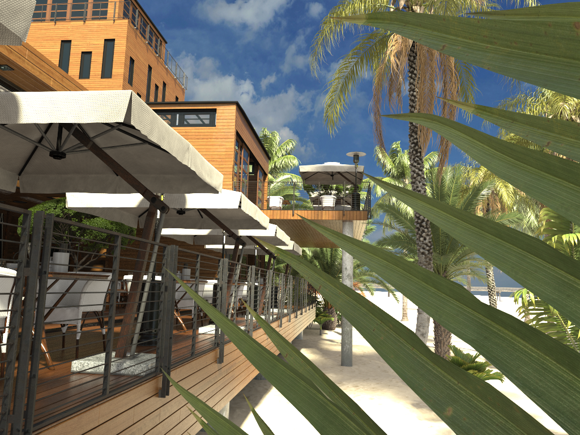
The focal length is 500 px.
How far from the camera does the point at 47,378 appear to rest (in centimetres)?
358

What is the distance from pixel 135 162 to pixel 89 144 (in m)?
0.98

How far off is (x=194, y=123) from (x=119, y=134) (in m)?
13.4

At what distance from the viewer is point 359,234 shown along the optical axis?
21.1m

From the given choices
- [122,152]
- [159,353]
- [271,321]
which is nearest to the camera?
[159,353]

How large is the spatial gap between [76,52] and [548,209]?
27.3 m

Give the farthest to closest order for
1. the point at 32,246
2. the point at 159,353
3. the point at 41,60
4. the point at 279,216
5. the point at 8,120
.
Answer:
the point at 279,216, the point at 41,60, the point at 159,353, the point at 8,120, the point at 32,246

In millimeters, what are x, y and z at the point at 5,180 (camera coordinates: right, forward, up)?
(-3119, 5503, 295)

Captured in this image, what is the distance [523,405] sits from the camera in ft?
37.8

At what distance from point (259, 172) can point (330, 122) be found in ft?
24.0

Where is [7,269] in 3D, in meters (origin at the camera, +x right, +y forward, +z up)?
(-1.96, 3.47, -0.43)

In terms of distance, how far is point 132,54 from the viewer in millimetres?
28476

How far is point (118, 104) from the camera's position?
3.12 meters

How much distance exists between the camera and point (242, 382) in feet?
22.7

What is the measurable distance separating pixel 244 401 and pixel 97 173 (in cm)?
717

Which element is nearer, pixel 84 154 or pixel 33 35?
pixel 84 154

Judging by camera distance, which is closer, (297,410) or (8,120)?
(8,120)

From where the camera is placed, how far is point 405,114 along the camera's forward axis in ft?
0.79

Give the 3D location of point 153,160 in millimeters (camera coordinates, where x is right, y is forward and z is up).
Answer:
(-1426, 5256, 501)

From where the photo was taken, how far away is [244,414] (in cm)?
945

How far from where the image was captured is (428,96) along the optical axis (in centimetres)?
1281

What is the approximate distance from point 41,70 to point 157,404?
13.6 feet

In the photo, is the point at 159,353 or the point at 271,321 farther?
the point at 271,321
